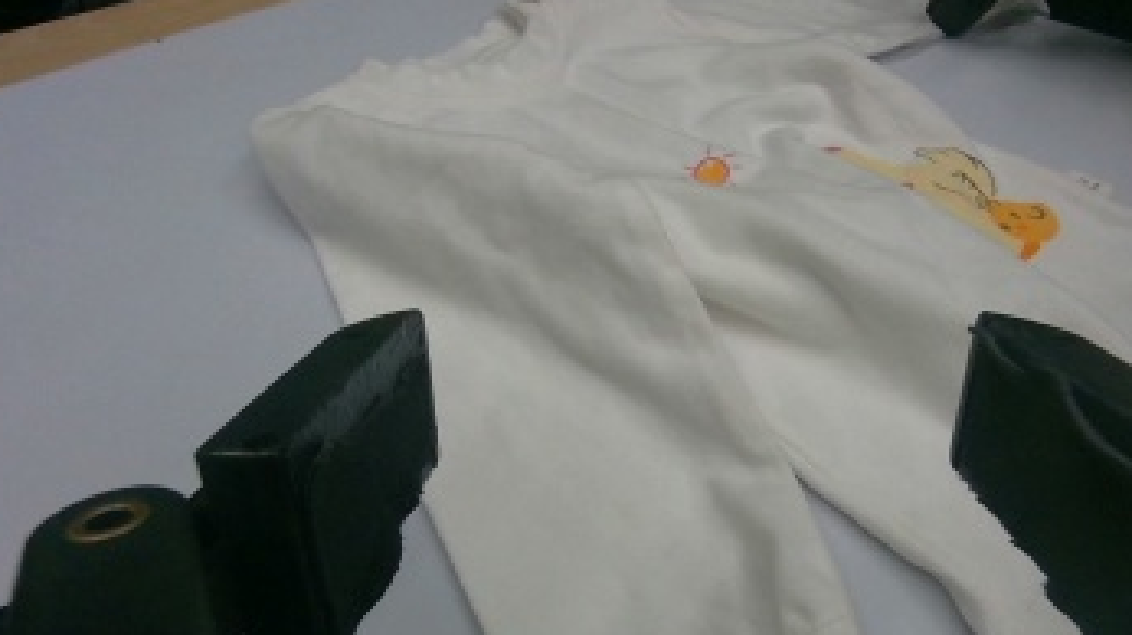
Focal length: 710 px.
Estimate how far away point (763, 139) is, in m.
0.313
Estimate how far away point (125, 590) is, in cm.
5.9
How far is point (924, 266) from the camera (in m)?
0.221
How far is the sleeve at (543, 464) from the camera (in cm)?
19.1
